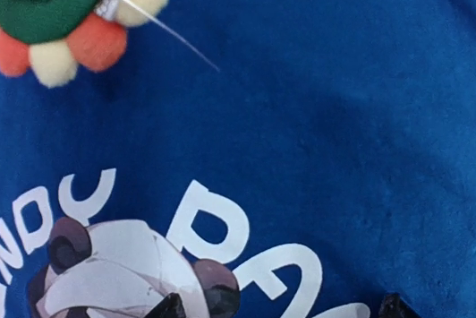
Prompt: Which of the plush toy seen at <55, 27> or the clothing seen at <371, 150> would a right-to-left scan of the image pass over second?
Response: The plush toy.

Prompt: To approach the clothing seen at <371, 150> from the side facing the plush toy seen at <55, 27>, do I come in from the left or right, in the camera view?
Response: Left.

